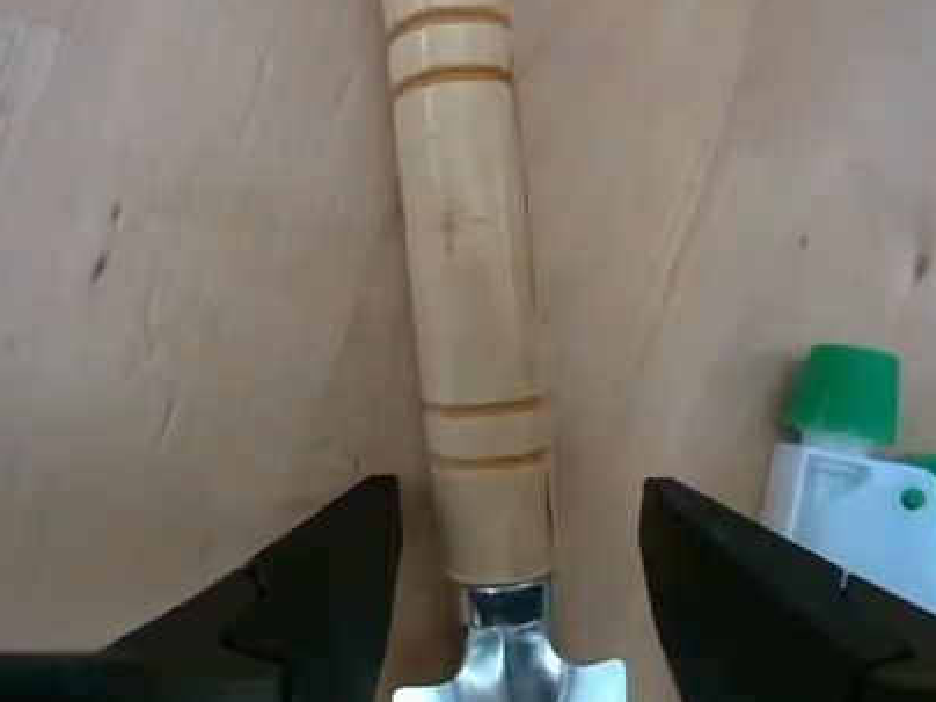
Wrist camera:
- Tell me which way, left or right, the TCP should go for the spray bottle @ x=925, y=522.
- right
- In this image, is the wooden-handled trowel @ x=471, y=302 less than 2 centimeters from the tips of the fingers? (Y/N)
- N
